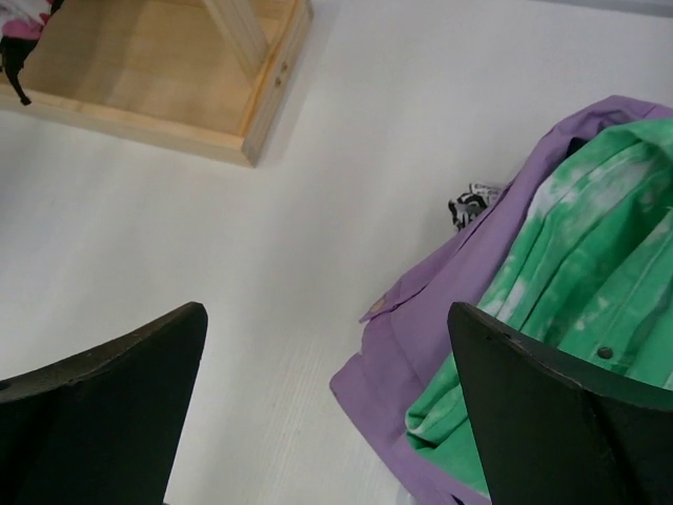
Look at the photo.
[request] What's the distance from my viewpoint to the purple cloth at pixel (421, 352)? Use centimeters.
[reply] Depth: 29.5 centimeters.
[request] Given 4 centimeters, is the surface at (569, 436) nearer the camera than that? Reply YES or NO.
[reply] NO
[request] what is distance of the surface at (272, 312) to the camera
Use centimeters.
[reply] 47.1 centimeters.
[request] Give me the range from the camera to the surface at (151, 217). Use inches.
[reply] 20.5 inches.
